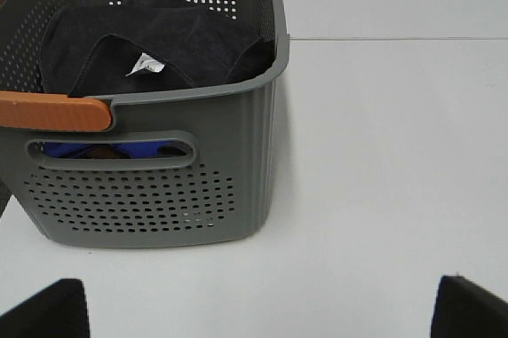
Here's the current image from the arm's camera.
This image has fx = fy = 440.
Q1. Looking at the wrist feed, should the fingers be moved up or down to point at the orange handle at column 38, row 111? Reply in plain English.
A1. It has to go up to point at the orange handle at column 38, row 111.

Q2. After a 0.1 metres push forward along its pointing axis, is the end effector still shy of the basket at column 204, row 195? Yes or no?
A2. Yes

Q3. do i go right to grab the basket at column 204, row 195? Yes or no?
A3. No

